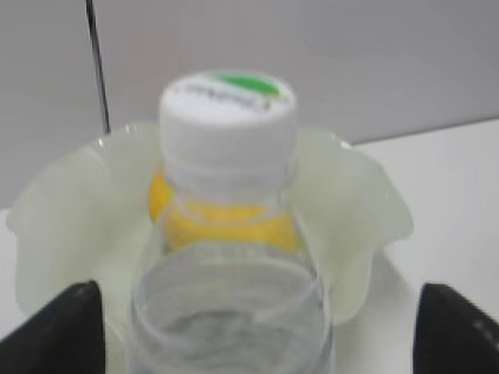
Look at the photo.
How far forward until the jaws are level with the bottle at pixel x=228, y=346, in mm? 16 millimetres.
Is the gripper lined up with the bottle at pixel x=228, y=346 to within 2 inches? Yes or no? Yes.
